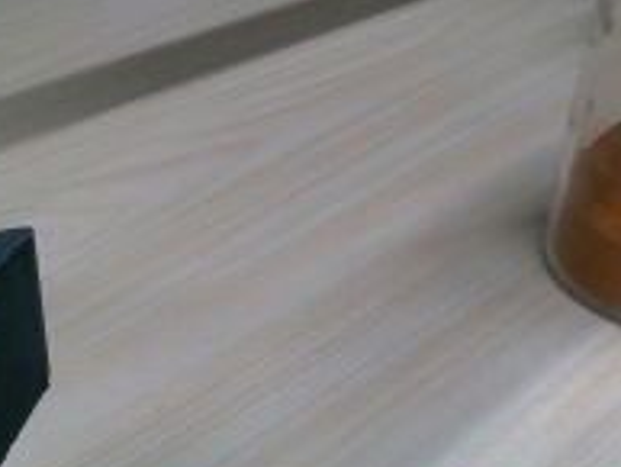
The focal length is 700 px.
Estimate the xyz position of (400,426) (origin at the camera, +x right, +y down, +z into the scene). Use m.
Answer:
(0.021, 0.046, 0.168)

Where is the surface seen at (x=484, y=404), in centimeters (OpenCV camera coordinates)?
(4.2, 4.2, 17.3)

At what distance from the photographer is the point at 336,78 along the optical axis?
30.4cm

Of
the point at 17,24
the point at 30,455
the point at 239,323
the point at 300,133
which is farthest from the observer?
the point at 17,24

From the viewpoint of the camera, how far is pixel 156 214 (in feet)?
0.755

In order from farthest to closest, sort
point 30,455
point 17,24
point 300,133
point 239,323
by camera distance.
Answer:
point 17,24 → point 300,133 → point 239,323 → point 30,455

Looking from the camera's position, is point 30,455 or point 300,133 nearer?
point 30,455

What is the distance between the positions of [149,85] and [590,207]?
190mm

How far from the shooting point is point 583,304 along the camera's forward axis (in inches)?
7.83

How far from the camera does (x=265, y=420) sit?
0.553 feet

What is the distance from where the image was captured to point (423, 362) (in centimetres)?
18.3

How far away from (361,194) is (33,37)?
0.203 meters

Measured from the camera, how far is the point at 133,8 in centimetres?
36.9

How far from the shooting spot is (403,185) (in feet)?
0.800

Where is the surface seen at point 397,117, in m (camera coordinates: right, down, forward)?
(0.034, -0.046, 0.278)

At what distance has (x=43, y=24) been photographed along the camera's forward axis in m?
0.355

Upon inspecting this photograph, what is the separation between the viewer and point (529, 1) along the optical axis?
372 mm

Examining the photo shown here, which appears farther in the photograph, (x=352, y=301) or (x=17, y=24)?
(x=17, y=24)

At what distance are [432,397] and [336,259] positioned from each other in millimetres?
56

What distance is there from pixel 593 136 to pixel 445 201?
0.062 meters

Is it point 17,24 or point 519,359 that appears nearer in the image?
point 519,359

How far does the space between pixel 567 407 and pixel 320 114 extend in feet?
0.497

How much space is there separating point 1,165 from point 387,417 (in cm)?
17.0
